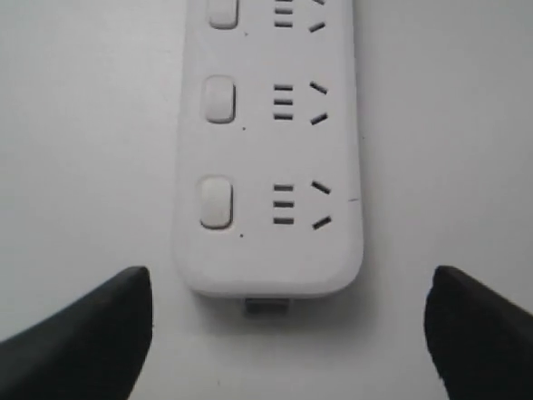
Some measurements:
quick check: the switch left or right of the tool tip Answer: Left
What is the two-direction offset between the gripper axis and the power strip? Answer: 0.008 m left and 0.017 m up
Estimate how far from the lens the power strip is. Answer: Approx. 0.172 m
